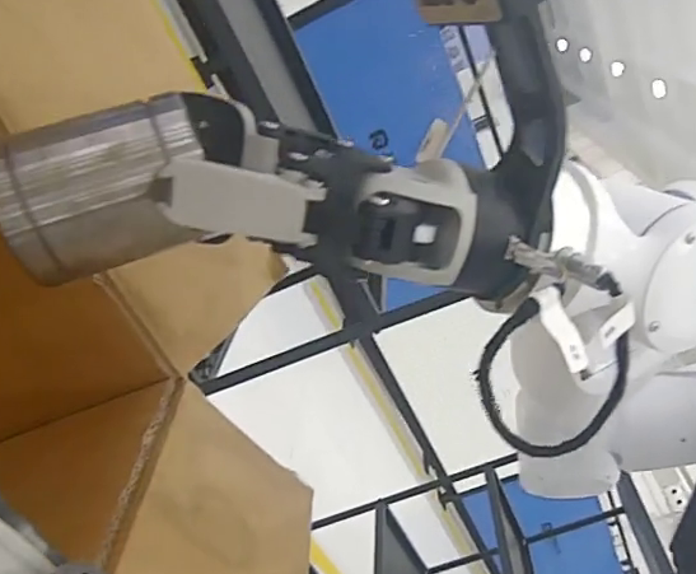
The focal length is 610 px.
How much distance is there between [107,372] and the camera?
1.213ft

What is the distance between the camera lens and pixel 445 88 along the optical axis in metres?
3.041

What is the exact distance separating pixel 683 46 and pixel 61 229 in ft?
20.905

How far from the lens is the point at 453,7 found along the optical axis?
0.248 m

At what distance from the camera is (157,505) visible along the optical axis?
28.7cm

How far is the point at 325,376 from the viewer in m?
3.074

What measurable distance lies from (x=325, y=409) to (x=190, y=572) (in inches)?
103.65

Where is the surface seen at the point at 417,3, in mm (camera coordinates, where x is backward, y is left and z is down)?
(-273, -29, -115)

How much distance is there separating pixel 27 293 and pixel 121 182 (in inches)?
6.49

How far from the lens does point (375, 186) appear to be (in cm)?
24.3

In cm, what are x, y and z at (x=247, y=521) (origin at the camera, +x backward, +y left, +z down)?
(-33.8, 5.9, 13.3)

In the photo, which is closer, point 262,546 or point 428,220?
point 428,220

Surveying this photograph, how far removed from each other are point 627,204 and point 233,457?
0.263m

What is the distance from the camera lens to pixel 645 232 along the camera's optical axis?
296 millimetres

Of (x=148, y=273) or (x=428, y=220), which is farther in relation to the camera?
(x=148, y=273)

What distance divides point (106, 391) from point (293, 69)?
0.894 m

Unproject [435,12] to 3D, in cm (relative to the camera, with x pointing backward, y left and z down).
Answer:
(-26.3, -3.5, -10.7)

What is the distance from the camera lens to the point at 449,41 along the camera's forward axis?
2989 millimetres

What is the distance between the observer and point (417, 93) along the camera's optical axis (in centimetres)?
305.7

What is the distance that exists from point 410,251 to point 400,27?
9.589ft
